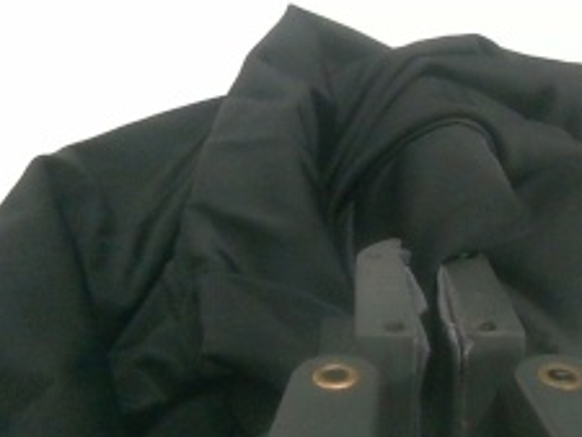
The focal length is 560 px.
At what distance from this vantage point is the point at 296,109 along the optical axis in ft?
0.57

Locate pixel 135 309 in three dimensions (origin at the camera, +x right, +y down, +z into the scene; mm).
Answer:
(-42, 25, 159)

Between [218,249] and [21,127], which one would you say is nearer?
[218,249]

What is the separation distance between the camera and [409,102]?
0.16m

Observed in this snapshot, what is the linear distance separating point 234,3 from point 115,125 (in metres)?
0.09

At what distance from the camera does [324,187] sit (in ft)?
0.56

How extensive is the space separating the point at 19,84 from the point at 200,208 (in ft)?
0.26

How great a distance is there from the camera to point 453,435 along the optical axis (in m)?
0.08

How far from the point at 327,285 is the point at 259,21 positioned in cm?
13.9

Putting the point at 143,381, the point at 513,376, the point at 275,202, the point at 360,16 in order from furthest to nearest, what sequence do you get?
the point at 360,16 > the point at 275,202 > the point at 143,381 > the point at 513,376

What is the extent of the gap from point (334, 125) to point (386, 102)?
0.058 feet

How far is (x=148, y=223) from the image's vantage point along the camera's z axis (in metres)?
0.18

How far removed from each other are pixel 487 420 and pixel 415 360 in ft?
0.04

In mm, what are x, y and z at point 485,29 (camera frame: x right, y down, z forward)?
(106, -102, 300)

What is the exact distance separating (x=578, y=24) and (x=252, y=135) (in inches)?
10.51

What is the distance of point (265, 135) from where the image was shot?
0.17m

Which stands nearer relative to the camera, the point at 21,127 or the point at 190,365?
the point at 190,365

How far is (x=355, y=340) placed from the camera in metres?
0.08

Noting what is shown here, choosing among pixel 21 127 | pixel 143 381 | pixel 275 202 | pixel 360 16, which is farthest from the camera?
pixel 360 16

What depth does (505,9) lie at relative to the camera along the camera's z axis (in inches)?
12.56

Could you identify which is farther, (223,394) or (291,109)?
(291,109)

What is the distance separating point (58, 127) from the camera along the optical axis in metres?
0.19

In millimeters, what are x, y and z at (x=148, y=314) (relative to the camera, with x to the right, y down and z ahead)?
(-39, 27, 161)
